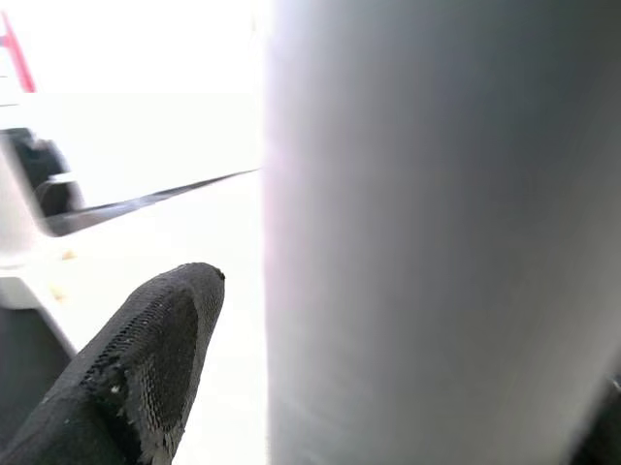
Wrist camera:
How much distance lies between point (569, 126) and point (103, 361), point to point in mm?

96 millimetres

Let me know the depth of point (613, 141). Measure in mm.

75 millimetres

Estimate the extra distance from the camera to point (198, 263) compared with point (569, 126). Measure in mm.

27 millimetres

